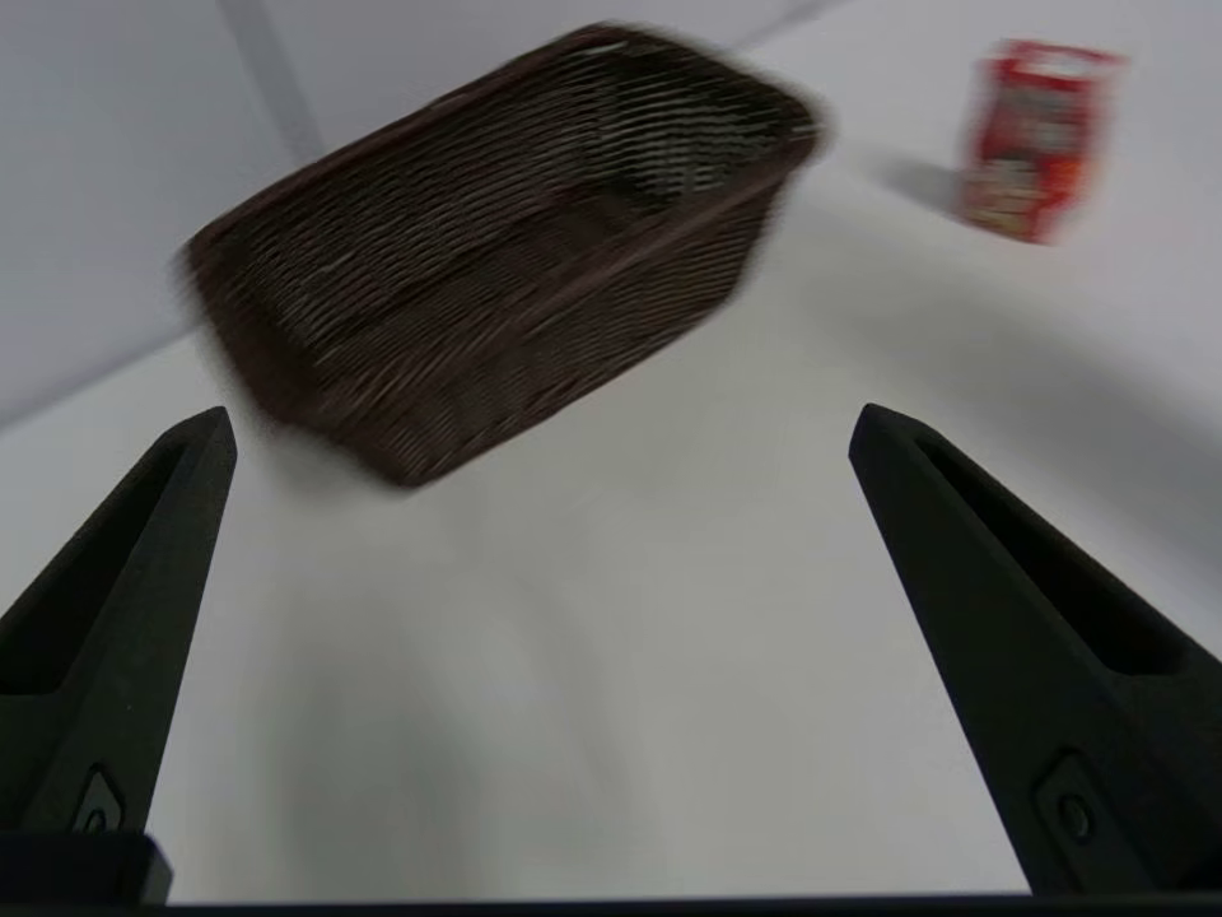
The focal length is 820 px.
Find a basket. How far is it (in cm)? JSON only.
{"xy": [493, 255], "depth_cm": 52.7}
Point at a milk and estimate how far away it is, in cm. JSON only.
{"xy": [1032, 140], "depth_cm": 39.3}
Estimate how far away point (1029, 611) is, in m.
0.08
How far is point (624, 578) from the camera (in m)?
0.36
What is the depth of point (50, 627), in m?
0.08
